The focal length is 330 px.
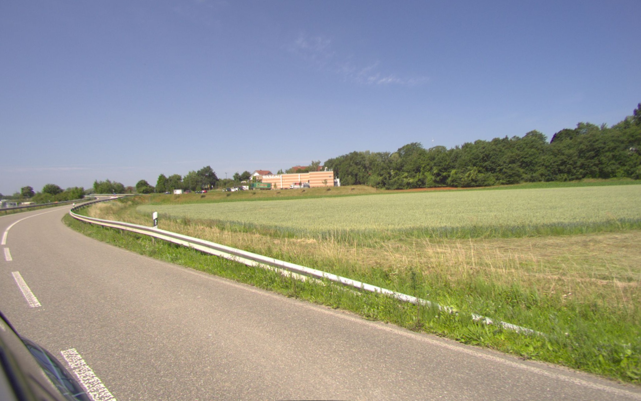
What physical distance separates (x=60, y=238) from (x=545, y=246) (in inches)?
857

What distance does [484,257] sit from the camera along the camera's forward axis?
39.0ft

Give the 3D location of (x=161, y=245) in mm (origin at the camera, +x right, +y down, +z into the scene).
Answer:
(-5437, 1559, 11725)

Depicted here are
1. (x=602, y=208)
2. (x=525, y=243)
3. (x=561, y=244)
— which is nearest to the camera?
(x=561, y=244)

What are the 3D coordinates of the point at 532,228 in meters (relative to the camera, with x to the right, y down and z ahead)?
(11.18, 1.44, 17.11)

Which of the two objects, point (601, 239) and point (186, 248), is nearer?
point (186, 248)

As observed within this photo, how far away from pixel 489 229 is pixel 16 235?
2445cm

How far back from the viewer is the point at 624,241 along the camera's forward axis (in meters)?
14.1

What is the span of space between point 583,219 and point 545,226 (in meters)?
2.77

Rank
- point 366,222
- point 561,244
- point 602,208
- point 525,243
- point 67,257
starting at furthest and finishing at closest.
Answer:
point 602,208 → point 366,222 → point 525,243 → point 561,244 → point 67,257

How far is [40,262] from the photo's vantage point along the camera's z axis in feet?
29.6

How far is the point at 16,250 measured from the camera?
37.7 feet

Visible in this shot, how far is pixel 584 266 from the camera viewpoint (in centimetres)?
995

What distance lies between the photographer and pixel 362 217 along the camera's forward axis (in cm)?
2333

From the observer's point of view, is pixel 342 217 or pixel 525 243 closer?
pixel 525 243

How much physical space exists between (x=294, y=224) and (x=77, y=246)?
35.8 ft

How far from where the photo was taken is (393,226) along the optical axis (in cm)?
1702

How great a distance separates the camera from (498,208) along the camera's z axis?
2567 centimetres

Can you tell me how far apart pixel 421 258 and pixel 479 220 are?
9.10m

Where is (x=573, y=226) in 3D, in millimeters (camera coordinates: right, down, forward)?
(13315, 1355, 17171)

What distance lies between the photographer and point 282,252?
14.2 meters

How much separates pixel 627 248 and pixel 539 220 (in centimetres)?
528
